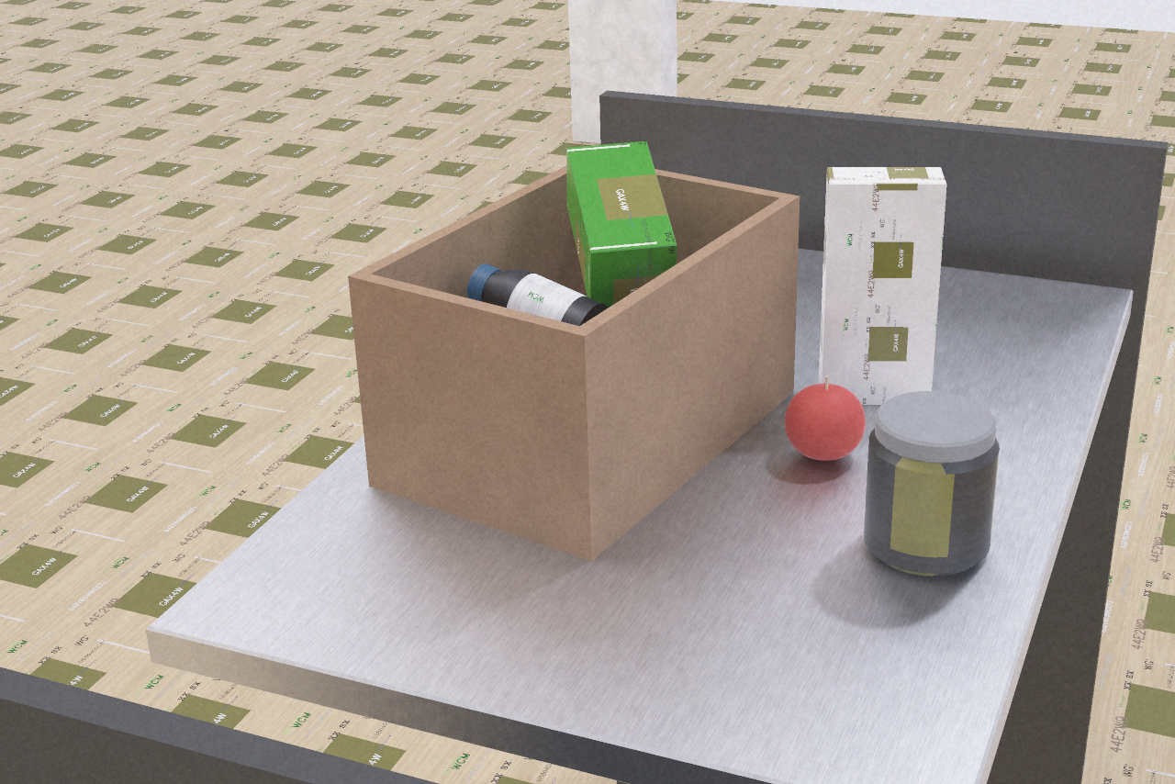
Measure how far the jar at (931,483) and the box at (618,218) are from each other. I need it in mm. -> 311 mm
width of the jar in mm? -> 83 mm
Whats the length of the jar
I need it in mm. -> 124 mm
How far away does the jar sit from the point where this was shot in mm? -> 1065 mm
What distance separates the box at (618,218) from the camera in mm? -> 1214 mm
